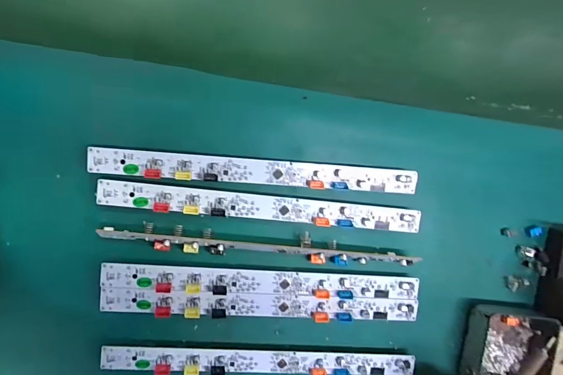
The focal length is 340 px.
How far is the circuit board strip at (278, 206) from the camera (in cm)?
29.9
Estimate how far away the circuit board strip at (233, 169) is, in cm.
29.6
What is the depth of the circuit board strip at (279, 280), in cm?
30.6
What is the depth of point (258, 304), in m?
0.30
